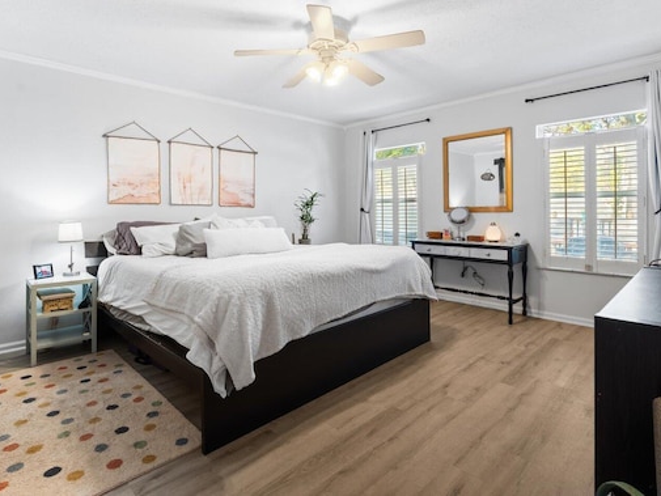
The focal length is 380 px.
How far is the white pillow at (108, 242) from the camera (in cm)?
382.3
